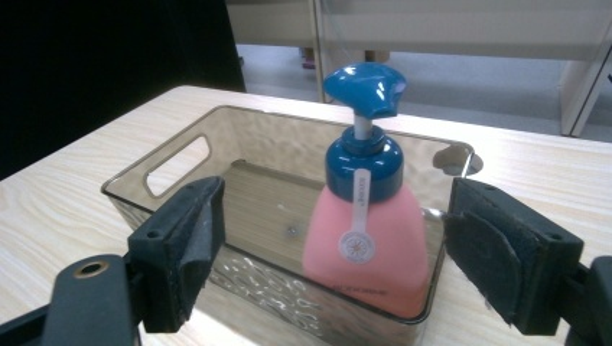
What distance is the point at [549, 64] from the camera at? [inches] Use a full sentence.
Seen from the camera, the point at [549, 64] lies at a depth of 72.4 in.

Nearer to camera: the point at [153, 294], or the point at [305, 186]? Use a full sentence.
Of the point at [305, 186] and the point at [153, 294], the one nearer the lens is the point at [153, 294].

How far into the scene is the point at [335, 229], counting from the camera? [inches] Use a full sentence.
From the viewpoint of this photo, the point at [335, 229] is 6.1 in away.

how far is the point at [572, 95] from the pink soap bottle at [365, 241] in real life
[inches] Use a full sentence.
A straight line from the pink soap bottle at [365, 241] to the point at [572, 95] would be 64.9 in long.

Say which is more distant from the camera: the pink soap bottle at [365, 241] or the point at [103, 117]. Use a full sentence.
Between the pink soap bottle at [365, 241] and the point at [103, 117], the more distant from the lens is the point at [103, 117].

The point at [572, 95] nearer to the lens than the point at [227, 296]? True or false?
false

